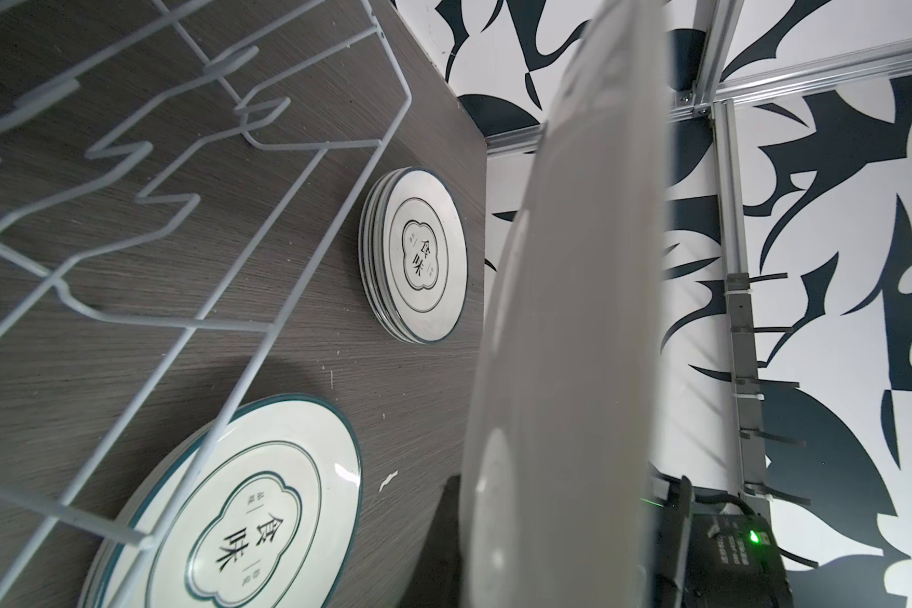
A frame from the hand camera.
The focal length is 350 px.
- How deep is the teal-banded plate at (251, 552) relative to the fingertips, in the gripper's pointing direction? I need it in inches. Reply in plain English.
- Around 3.0 in to go.
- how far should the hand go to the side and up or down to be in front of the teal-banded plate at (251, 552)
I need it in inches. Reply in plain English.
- 6.2 in to the left and 6.4 in down to line up with the teal-banded plate at (251, 552).
